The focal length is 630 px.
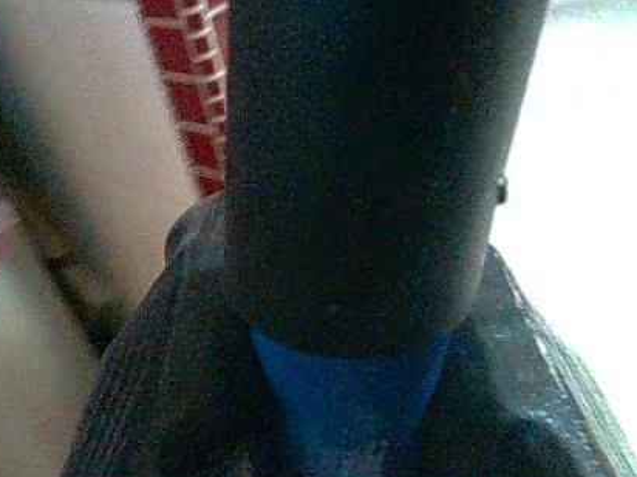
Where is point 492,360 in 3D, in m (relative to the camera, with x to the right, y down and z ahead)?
(0.017, 0.012, 0.064)

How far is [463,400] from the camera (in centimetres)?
6.4

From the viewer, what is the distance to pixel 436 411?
0.067 m

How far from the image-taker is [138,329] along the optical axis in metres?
0.065

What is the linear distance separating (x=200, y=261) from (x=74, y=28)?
2.011 feet

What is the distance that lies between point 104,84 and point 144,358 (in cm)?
62.1

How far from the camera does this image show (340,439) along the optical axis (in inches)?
2.58

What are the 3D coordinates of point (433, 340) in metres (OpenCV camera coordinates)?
(0.011, 0.009, 0.061)

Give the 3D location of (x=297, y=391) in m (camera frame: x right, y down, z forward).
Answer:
(-0.002, 0.015, 0.063)

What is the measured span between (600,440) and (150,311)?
0.147ft

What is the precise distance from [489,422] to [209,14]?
475 mm

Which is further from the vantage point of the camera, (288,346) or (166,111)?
(166,111)

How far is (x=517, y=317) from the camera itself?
6.7cm

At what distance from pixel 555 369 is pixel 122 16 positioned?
0.544 metres

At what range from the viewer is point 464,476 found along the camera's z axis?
64 millimetres

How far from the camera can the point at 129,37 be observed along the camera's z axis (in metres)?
0.540

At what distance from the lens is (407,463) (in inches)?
2.78

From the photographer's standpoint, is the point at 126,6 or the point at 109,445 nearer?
the point at 109,445

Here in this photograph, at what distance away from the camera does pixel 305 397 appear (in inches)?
2.47

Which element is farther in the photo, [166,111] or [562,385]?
[166,111]
